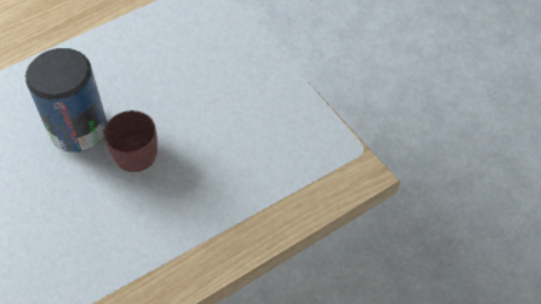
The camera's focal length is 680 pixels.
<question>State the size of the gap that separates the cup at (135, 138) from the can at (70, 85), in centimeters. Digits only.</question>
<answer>1.6</answer>
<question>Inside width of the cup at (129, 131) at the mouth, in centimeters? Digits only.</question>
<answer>5.8</answer>
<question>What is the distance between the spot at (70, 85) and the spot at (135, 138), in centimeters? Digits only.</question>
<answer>12.0</answer>
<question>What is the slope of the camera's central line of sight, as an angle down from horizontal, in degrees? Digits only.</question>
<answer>56</answer>
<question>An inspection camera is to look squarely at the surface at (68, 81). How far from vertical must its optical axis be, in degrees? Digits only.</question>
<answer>1</answer>
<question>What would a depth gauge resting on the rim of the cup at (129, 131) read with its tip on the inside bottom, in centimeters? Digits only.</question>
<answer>4.3</answer>
